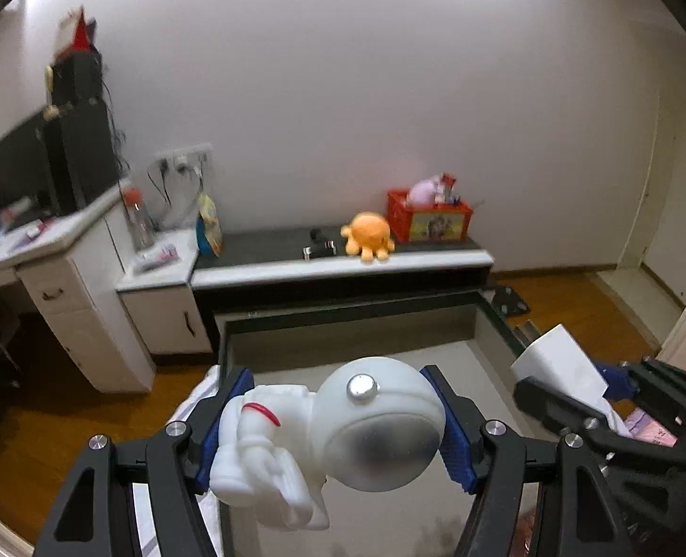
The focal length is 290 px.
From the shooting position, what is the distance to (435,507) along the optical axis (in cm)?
15.8

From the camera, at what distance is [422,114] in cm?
105.0

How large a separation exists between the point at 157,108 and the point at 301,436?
1196 millimetres

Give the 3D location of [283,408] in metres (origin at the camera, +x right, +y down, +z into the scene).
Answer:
(-0.017, 0.038, 0.078)

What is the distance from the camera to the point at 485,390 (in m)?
0.251

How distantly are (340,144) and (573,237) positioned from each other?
185.8 cm

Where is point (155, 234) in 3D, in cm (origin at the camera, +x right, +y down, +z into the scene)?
(-78.2, -19.6, 103.4)

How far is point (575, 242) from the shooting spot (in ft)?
5.653

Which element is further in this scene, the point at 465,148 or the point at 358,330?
the point at 465,148

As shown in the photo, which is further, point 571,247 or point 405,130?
point 571,247

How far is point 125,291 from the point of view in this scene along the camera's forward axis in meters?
0.775

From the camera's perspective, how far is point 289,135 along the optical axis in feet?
3.272

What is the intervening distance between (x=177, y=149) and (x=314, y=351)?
1041mm

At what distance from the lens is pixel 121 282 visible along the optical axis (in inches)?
31.15

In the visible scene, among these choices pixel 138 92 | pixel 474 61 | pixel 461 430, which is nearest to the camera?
pixel 461 430

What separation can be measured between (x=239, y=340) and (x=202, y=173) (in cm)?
98.1

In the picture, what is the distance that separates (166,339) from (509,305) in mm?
1684

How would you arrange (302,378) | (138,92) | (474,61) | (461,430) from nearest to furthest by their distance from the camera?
1. (461,430)
2. (302,378)
3. (138,92)
4. (474,61)

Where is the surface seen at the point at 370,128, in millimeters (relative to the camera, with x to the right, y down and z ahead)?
(113, -596, 1048)

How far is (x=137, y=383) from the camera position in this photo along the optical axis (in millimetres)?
840

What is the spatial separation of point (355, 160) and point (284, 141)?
0.293 meters

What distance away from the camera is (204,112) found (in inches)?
33.73

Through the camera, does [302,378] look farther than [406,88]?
No
